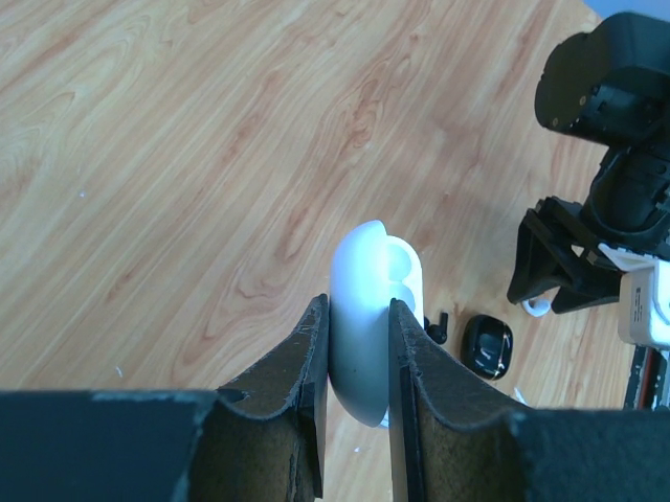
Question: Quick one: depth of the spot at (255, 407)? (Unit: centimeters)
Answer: 6.7 cm

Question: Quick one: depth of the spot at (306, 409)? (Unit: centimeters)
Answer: 8.3 cm

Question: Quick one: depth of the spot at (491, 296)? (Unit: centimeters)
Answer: 41.3 cm

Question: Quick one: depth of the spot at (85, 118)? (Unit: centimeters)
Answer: 34.4 cm

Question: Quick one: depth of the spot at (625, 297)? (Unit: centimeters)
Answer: 25.3 cm

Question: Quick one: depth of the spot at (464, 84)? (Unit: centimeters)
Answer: 48.0 cm

